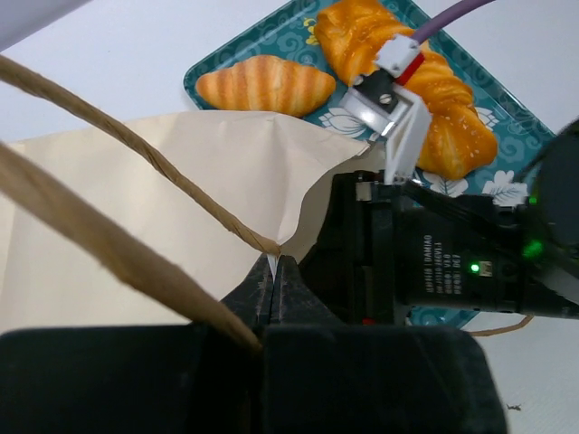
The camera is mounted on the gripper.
measured depth of the spot at pixel column 403, row 89 = 0.187 metres
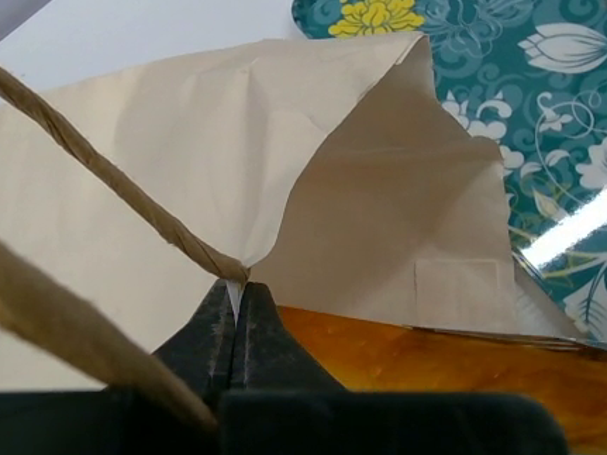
measured depth of the spot at pixel column 606, row 441 = 0.177 metres
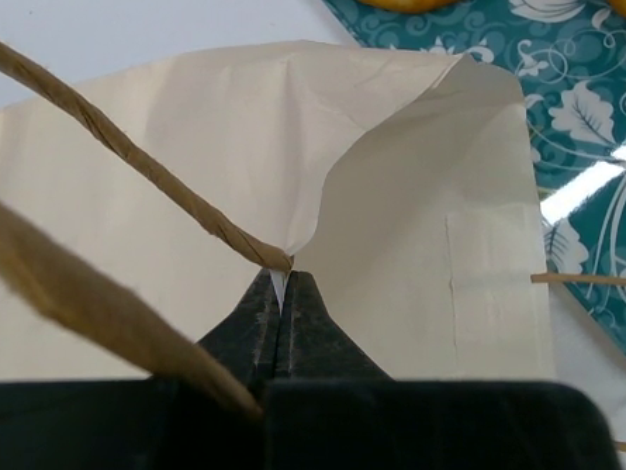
measured depth of the spot at pixel column 72, row 147 = 0.415 metres
